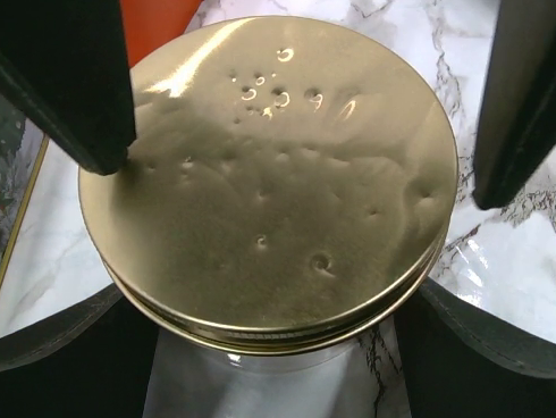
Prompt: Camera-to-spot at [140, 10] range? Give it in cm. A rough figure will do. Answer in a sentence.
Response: The range from the camera to the spot at [140, 10] is 17 centimetres.

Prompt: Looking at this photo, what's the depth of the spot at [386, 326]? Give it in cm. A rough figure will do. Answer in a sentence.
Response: Relative to the camera, the spot at [386, 326] sits at a depth of 14 centimetres.

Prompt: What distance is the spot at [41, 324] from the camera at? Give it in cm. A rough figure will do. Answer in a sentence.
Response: Looking through the camera, the spot at [41, 324] is about 9 centimetres away.

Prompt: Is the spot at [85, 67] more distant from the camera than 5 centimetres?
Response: Yes

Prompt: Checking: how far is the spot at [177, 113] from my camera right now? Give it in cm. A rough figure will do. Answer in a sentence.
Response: The spot at [177, 113] lies at roughly 10 centimetres from the camera.

